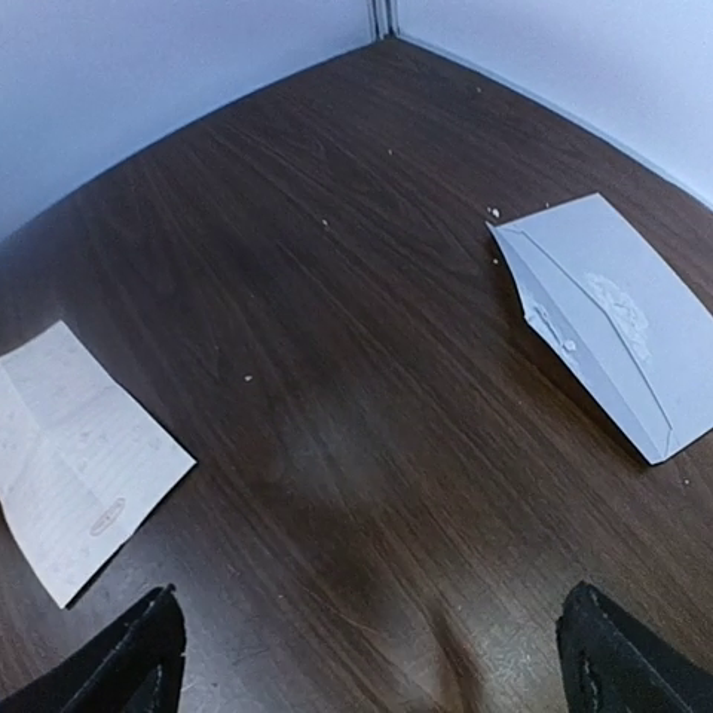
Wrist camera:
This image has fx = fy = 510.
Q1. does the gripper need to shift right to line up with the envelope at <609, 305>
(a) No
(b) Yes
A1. (b) Yes

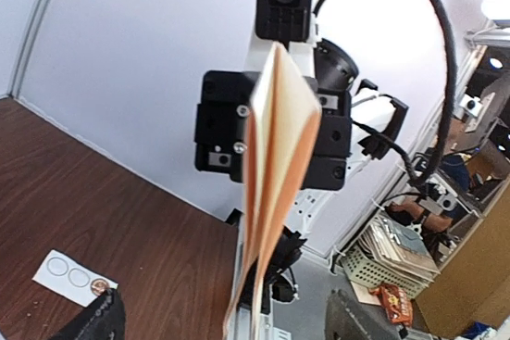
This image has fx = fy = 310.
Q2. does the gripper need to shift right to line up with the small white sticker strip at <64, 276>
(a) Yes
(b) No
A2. (b) No

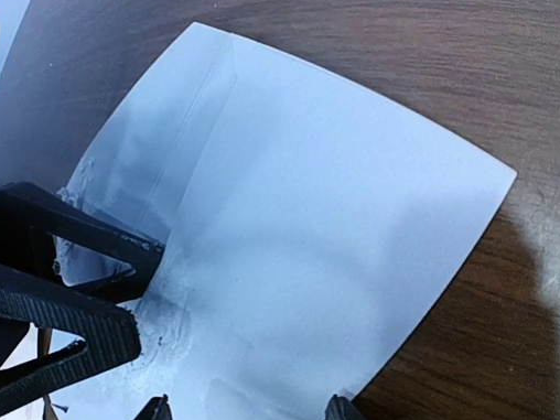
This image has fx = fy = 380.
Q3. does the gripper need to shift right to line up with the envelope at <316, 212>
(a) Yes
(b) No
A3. (a) Yes

